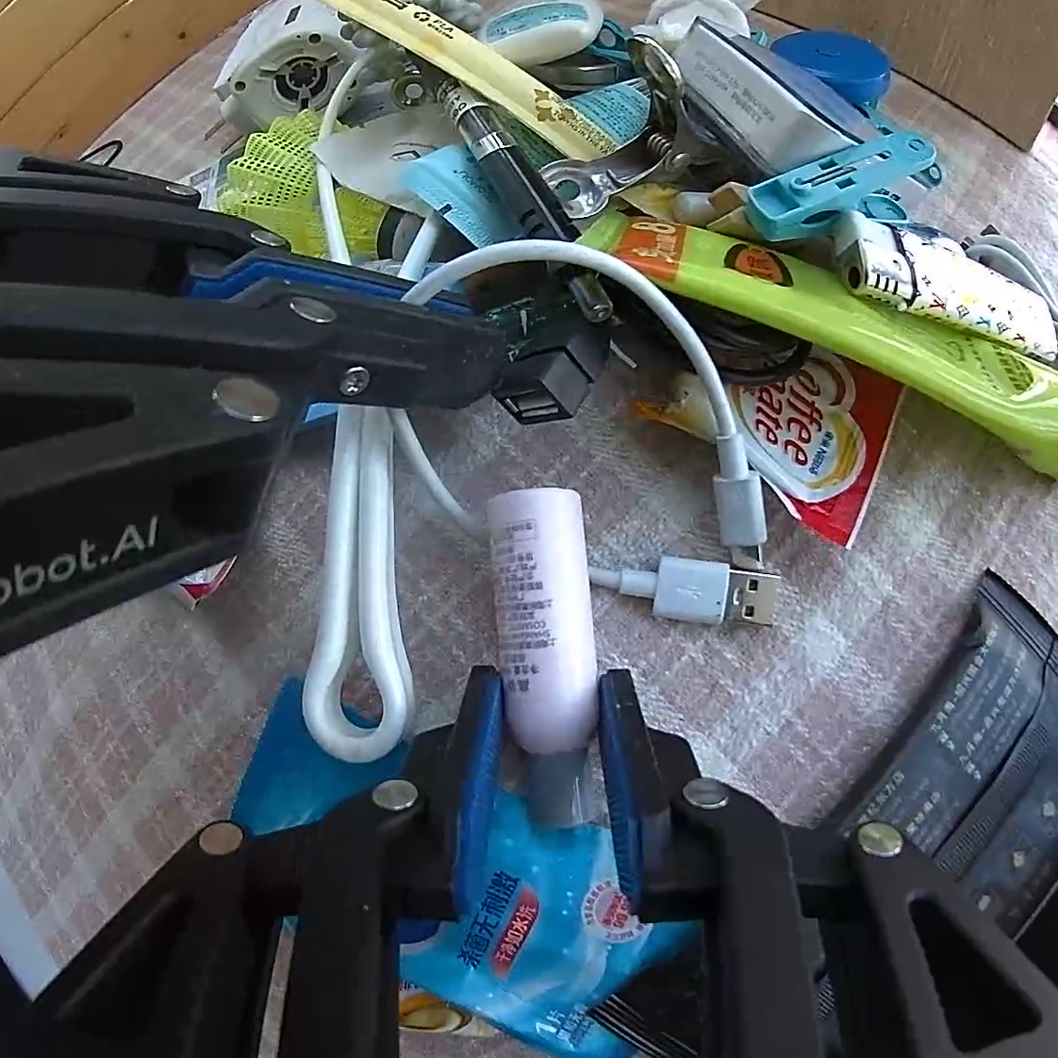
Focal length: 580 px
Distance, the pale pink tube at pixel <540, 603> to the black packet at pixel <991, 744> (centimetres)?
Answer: 11
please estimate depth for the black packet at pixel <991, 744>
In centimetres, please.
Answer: 10
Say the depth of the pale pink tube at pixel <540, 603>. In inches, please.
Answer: 4
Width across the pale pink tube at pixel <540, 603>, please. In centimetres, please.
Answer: 2
